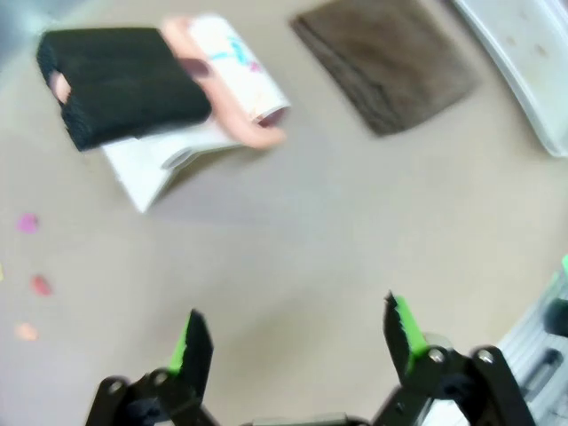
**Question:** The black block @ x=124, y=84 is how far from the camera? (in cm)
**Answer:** About 14 cm

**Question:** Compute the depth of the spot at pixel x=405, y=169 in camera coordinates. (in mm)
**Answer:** About 296 mm

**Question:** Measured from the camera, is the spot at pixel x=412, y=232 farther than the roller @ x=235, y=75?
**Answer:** Yes

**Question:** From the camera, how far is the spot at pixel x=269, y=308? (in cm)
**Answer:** About 28 cm

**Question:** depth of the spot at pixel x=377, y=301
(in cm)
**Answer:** About 29 cm

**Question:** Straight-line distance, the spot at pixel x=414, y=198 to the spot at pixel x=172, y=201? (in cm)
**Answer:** About 23 cm

